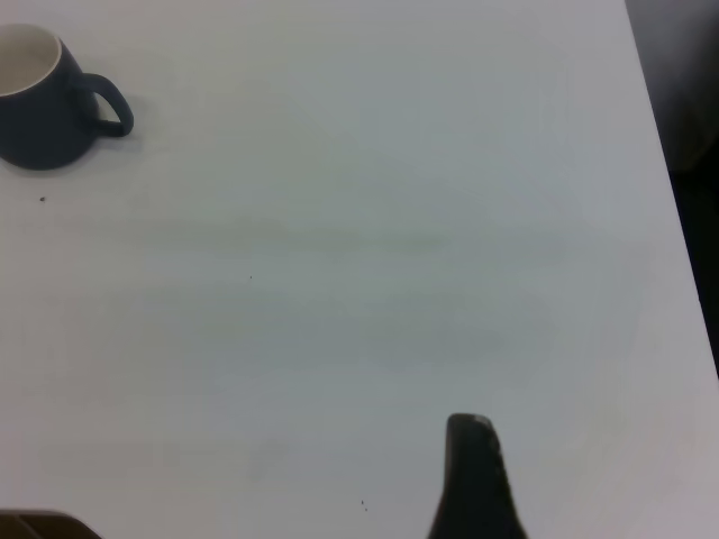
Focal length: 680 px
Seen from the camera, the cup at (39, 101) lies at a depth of fifty-one centimetres.
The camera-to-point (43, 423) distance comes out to forty-seven centimetres.
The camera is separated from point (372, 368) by forty-nine centimetres.
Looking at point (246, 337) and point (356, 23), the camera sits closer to point (246, 337).
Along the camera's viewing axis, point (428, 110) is fifty-nine centimetres out.
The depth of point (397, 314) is fifty-one centimetres.
